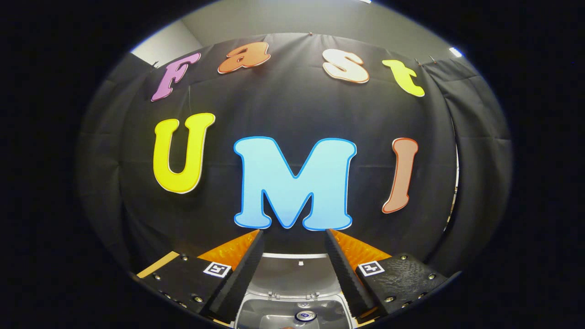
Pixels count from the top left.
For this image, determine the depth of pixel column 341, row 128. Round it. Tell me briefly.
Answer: 38 centimeters, roughly.
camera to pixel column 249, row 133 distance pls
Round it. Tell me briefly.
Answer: Its depth is about 37 centimeters.
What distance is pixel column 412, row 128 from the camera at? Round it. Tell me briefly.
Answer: 38 centimeters, roughly.
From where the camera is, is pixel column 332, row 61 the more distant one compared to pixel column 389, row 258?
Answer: yes
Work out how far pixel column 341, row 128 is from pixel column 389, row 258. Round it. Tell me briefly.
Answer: Somewhere around 37 centimeters.
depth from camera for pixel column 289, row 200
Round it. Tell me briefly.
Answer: It's roughly 37 centimeters from the lens.
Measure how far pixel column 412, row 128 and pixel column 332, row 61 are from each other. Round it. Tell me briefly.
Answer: Roughly 40 centimeters.
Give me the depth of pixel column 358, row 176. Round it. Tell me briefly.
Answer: 38 centimeters.
